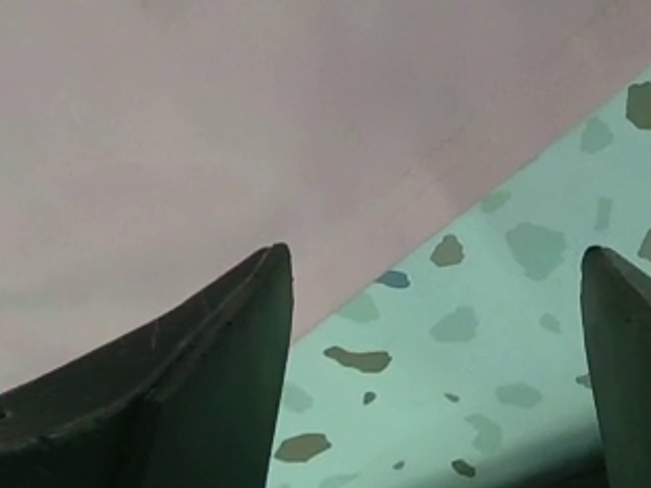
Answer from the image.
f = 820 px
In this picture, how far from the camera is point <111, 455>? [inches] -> Its depth is about 2.9 inches.
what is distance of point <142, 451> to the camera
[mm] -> Looks like 80 millimeters.
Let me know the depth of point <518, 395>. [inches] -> Roughly 9.8 inches from the viewpoint.
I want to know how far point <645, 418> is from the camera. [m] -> Depth: 0.099 meters.
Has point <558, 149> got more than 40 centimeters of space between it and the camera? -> No.
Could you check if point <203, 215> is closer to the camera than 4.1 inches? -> No.
